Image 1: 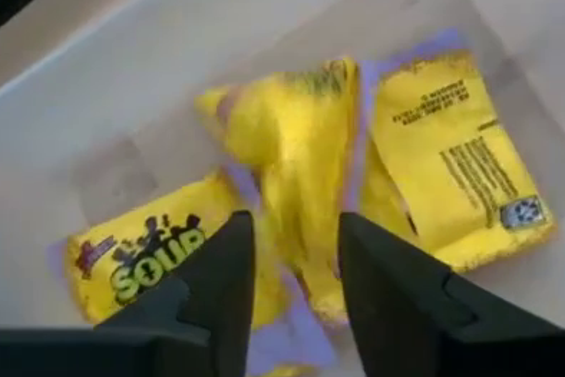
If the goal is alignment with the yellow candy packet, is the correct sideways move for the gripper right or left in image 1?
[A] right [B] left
[A]

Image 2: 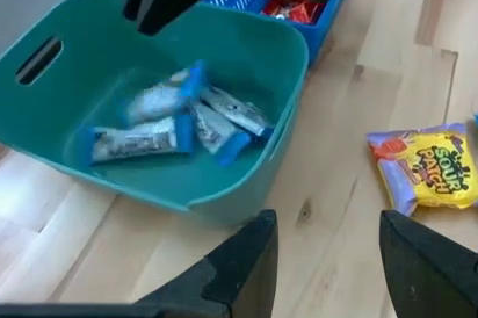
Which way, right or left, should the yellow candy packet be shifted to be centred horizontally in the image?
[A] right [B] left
[B]

